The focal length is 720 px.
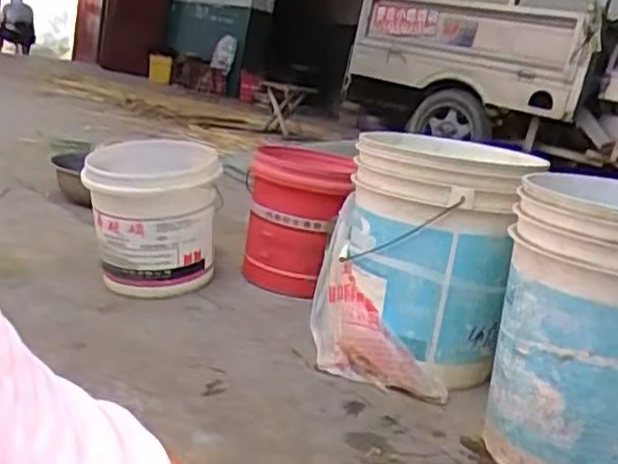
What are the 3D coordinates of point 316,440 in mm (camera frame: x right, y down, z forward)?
(11, 295, 1017)

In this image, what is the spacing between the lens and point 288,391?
1.130 m

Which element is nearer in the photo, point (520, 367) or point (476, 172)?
point (520, 367)

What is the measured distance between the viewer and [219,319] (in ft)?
4.718

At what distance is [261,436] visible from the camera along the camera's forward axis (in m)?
1.035

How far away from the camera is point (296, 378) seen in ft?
3.836

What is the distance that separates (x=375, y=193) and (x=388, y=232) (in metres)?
0.070

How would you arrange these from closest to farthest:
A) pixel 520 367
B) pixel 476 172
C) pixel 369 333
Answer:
pixel 520 367 → pixel 476 172 → pixel 369 333

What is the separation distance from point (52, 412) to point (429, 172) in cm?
93.5

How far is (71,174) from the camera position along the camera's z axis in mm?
1933

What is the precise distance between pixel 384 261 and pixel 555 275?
0.337 m

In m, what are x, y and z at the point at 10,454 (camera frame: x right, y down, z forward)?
(-0.067, 0.050, 0.159)

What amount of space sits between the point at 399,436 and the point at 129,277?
0.667m

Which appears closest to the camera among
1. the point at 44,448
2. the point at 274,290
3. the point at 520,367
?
the point at 44,448

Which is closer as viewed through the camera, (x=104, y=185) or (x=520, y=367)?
(x=520, y=367)

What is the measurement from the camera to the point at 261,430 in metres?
1.048

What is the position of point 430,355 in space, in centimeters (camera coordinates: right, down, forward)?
(19.0, 19.2, 112.3)

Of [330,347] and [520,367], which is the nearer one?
[520,367]

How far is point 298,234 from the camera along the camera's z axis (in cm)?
146.9

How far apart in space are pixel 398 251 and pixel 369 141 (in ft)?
0.631

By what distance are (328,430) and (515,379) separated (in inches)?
11.14

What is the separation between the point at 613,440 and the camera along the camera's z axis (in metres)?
0.836

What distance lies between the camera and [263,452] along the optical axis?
0.990 m
